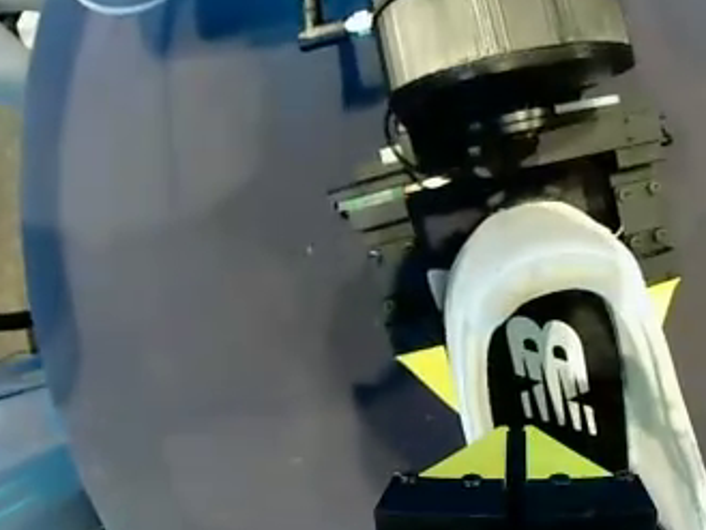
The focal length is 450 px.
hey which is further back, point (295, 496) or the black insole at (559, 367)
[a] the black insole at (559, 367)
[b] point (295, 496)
b
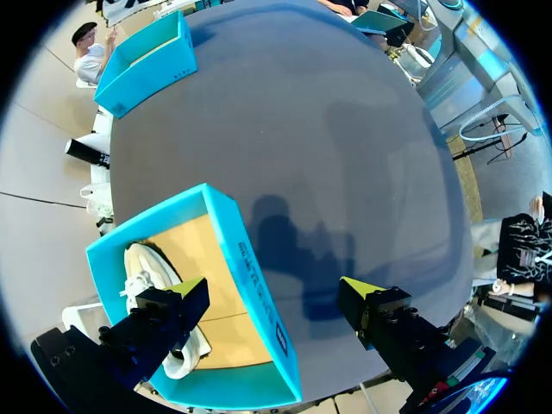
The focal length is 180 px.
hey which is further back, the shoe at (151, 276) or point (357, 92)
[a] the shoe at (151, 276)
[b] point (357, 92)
b
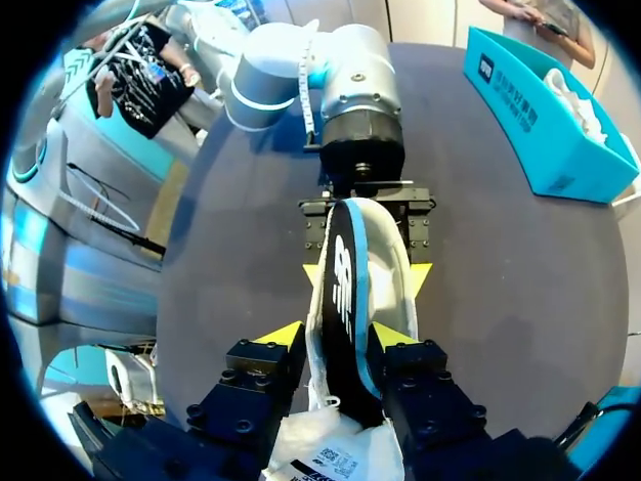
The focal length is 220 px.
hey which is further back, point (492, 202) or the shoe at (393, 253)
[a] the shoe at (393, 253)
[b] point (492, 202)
b
